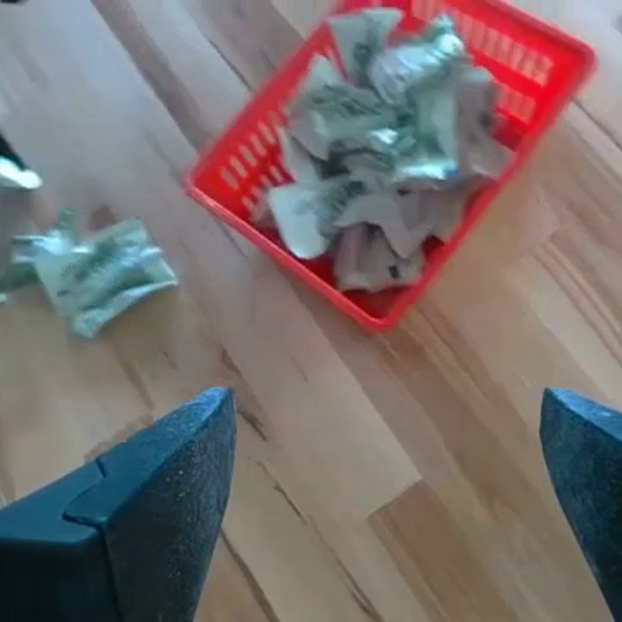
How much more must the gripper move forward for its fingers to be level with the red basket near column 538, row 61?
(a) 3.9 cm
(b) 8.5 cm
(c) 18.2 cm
c
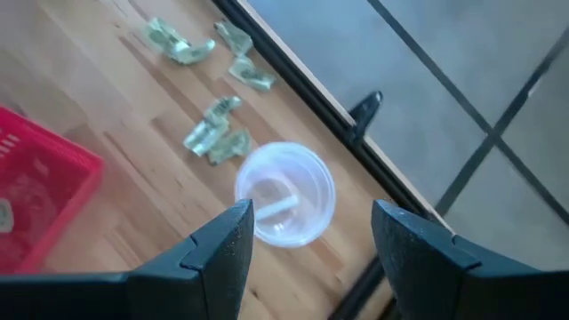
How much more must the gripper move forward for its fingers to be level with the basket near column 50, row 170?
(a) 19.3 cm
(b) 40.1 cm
a
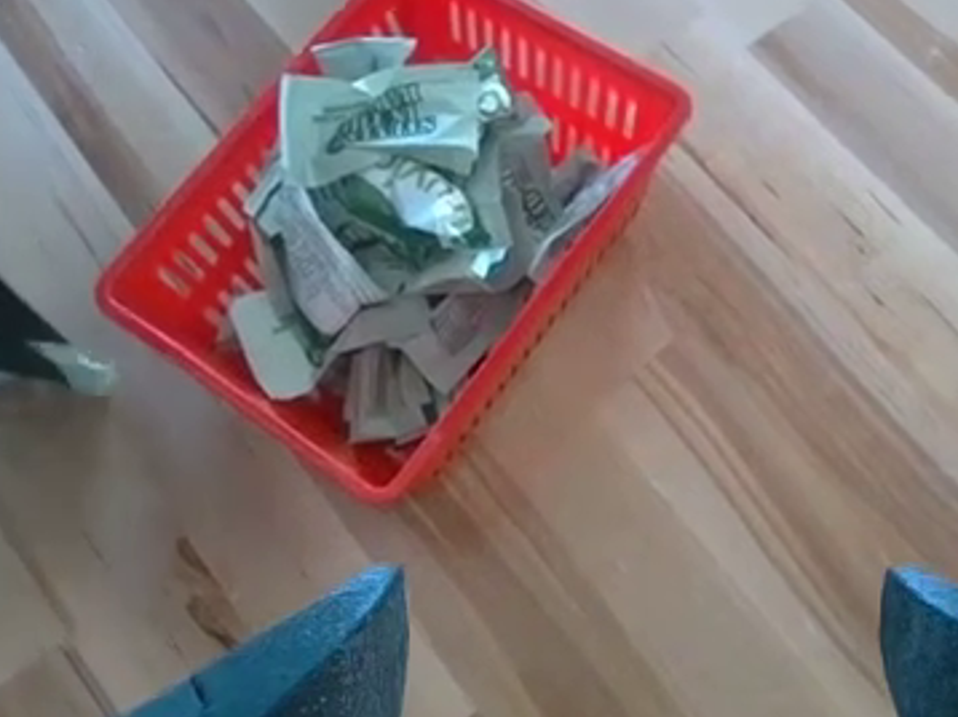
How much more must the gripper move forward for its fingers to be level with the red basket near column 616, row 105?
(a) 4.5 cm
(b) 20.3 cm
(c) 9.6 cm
b
